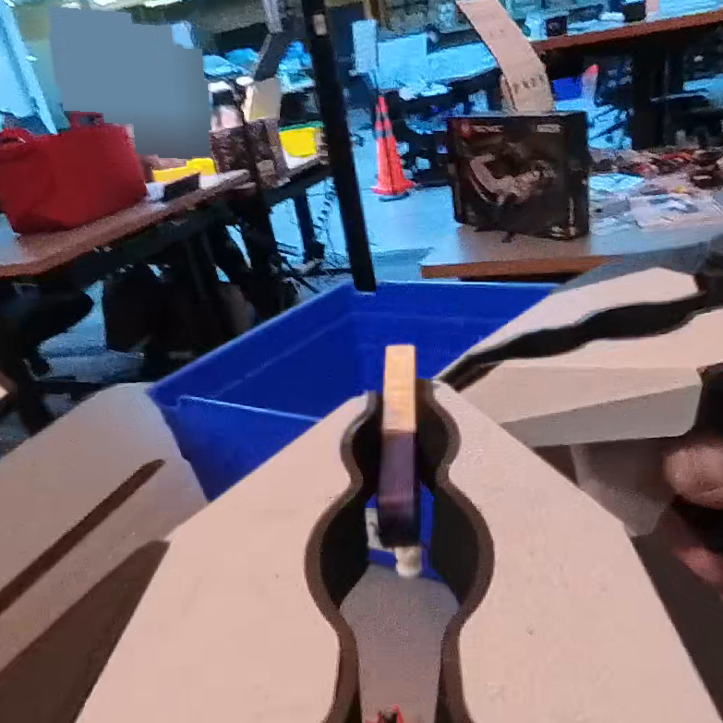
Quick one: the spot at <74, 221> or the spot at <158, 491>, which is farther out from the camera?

the spot at <74, 221>

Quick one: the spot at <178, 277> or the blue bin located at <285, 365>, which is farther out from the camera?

the spot at <178, 277>

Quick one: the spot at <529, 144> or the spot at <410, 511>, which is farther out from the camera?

the spot at <529, 144>

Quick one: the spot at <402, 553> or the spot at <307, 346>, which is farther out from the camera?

the spot at <307, 346>

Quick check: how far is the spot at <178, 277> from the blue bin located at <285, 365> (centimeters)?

289.7 cm

